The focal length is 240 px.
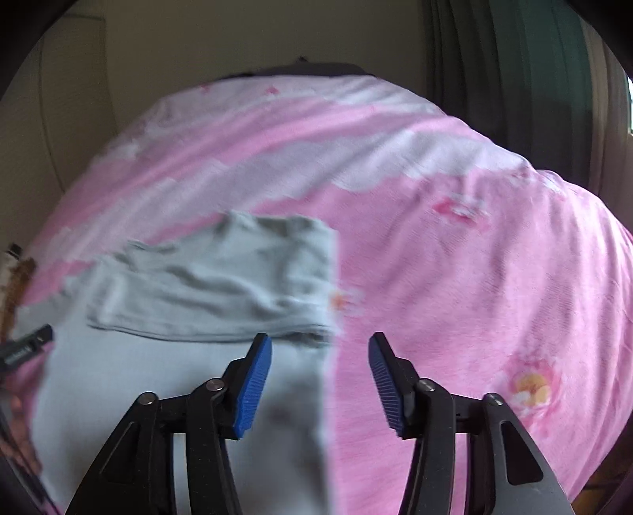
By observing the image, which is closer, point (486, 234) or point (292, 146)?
point (486, 234)

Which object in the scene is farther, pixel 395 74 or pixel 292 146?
pixel 395 74

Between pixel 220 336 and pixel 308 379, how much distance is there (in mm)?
79

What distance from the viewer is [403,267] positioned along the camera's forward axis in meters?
0.210

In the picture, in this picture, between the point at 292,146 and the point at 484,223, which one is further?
the point at 292,146

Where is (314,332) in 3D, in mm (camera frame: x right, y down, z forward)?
(-4, 42, 169)

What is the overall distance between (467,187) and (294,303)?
257 millimetres

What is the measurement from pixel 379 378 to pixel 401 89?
0.895m

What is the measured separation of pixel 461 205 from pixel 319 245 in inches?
6.90

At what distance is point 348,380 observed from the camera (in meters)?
0.146

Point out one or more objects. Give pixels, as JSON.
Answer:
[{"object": "dark curtain", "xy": [514, 60]}]

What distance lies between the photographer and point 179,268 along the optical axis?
9.10 inches

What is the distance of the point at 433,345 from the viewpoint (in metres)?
0.156

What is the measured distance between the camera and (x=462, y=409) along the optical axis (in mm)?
64

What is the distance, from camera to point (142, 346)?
0.166 metres

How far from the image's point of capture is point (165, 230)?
0.289 meters

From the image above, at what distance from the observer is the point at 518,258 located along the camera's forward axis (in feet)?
0.620

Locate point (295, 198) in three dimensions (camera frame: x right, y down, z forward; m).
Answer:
(-0.030, -0.087, 0.280)
